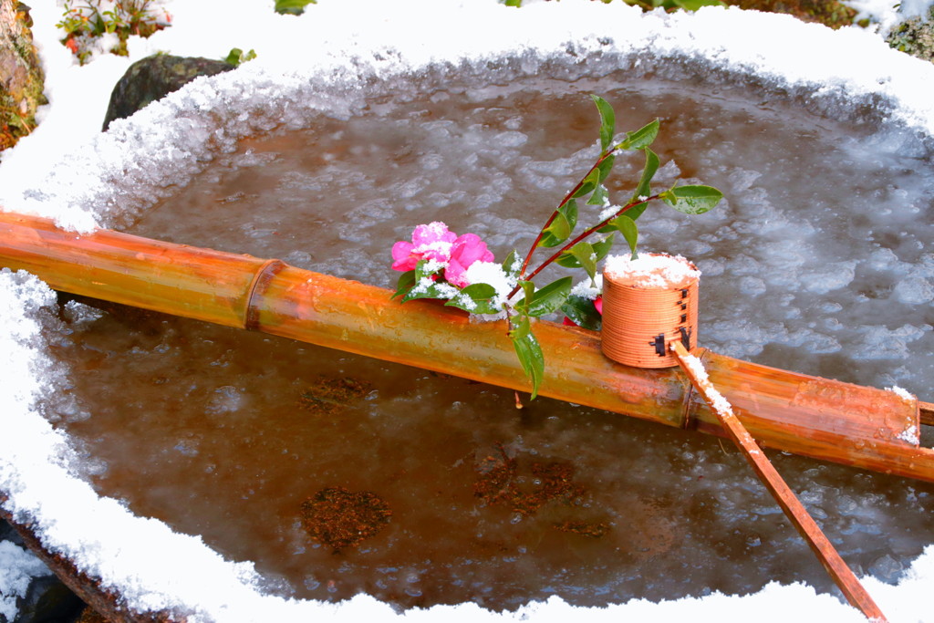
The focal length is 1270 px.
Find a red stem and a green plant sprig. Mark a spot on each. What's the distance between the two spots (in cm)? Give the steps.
Red stem: at (579, 239), depth ≈ 95.7 cm
Green plant sprig: at (579, 243), depth ≈ 94.0 cm
Difference in the image plane ≈ 0.4 cm
Depth difference = 95.7 − 94.0 = 1.7 cm
Straight-line distance = √(difference in the image plane² + depth difference²) = √(0.4² + 1.7²) = 1.7 cm
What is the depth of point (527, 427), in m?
1.053
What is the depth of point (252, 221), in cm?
135.1
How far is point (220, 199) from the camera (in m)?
1.393
